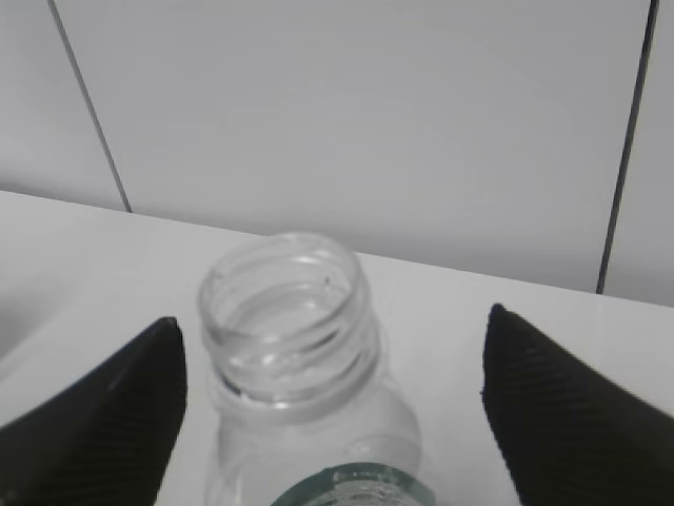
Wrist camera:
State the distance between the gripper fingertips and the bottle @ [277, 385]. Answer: 0.188 metres
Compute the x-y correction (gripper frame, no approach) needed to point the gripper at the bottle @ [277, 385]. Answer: left 0.031 metres / down 0.128 metres
